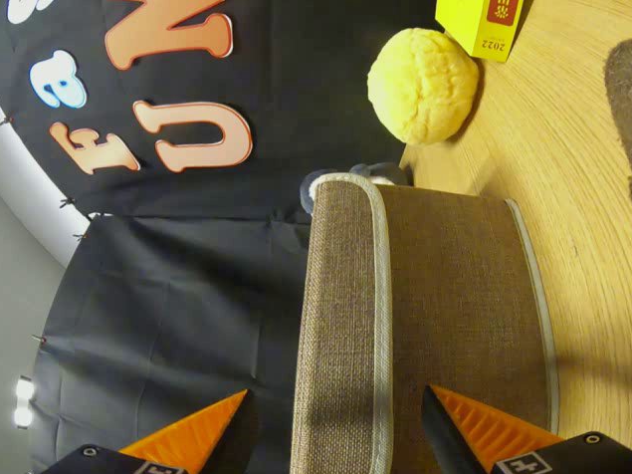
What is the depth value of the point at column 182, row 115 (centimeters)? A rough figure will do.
72 centimeters
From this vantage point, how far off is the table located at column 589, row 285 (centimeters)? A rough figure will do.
15 centimeters
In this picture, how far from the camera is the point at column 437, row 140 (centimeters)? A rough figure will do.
36 centimeters
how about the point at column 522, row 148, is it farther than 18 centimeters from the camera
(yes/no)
yes
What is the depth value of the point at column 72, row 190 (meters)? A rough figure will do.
1.11 meters
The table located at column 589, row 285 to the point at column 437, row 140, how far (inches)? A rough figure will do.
11 inches
